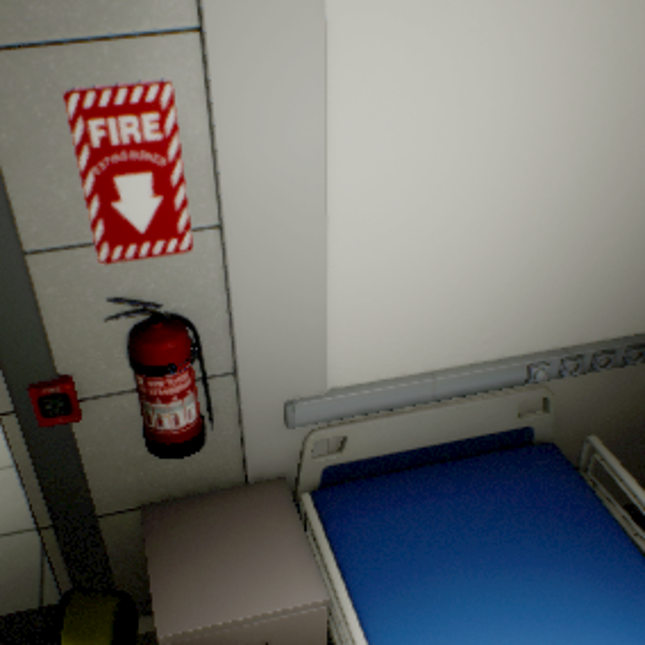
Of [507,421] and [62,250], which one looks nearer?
[62,250]

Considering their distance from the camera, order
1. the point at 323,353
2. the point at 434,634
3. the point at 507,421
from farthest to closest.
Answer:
the point at 507,421
the point at 323,353
the point at 434,634

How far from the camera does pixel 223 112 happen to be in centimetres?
189

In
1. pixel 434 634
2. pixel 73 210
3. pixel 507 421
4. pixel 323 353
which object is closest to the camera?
pixel 73 210

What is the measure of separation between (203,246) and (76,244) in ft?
1.12

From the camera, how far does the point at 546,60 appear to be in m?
2.11

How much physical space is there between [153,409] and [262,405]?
418 mm

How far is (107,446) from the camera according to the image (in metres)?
2.28

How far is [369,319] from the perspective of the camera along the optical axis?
2.34m

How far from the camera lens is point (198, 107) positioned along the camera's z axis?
1.89m

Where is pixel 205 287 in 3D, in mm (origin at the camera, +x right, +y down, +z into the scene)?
(-345, -90, 2125)

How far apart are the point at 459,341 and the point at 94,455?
127 cm

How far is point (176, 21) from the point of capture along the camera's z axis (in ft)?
5.86

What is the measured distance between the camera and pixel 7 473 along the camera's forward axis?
355 cm

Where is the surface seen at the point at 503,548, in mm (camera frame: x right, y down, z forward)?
(579, 740, 2310)

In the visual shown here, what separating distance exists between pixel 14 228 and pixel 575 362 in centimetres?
187

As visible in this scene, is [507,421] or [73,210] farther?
[507,421]

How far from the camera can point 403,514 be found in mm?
2418

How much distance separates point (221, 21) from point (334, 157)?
17.9 inches

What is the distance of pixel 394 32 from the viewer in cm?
195

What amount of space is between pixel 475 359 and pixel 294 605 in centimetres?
106

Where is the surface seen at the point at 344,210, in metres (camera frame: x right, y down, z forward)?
(0.05, -0.31, 2.14)

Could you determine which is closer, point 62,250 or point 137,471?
point 62,250
